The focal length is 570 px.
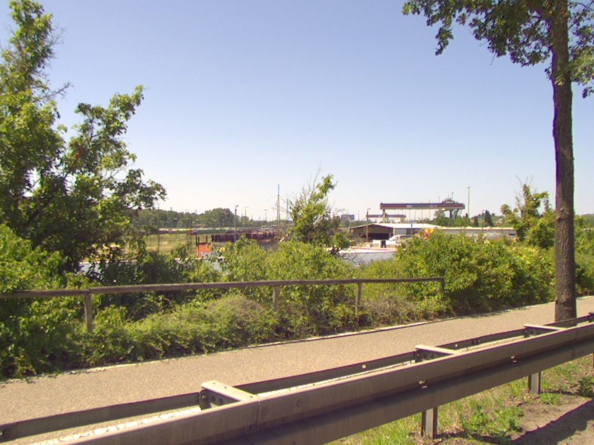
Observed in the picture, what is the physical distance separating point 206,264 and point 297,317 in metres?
2.31

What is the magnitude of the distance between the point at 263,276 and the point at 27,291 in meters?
3.85

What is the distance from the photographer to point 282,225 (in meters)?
19.3

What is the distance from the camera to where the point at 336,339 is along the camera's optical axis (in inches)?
332

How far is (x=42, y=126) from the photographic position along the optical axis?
898 centimetres

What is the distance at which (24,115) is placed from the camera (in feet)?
23.8

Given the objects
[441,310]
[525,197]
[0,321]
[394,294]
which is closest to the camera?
[0,321]

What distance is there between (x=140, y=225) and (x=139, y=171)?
1341 millimetres

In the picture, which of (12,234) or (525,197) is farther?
(525,197)

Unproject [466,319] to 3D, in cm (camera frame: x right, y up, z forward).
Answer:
(324, -183, 1127)

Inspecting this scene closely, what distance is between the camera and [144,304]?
8646 mm

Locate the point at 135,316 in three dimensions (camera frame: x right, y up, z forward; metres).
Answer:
(-2.31, -1.29, 7.84)

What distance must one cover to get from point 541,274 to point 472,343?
8479 mm

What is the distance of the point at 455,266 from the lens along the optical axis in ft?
41.2

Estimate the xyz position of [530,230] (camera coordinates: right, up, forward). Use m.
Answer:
(10.04, -0.38, 25.73)

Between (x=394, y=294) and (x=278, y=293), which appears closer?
(x=278, y=293)

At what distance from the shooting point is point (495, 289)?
13.8 m

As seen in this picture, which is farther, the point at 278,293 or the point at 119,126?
the point at 119,126

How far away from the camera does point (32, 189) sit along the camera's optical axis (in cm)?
970

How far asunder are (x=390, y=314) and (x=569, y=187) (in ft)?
11.9

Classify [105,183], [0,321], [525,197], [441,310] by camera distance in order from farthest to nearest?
[525,197]
[441,310]
[105,183]
[0,321]

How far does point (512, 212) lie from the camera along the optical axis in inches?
1051

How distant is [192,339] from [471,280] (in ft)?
24.3
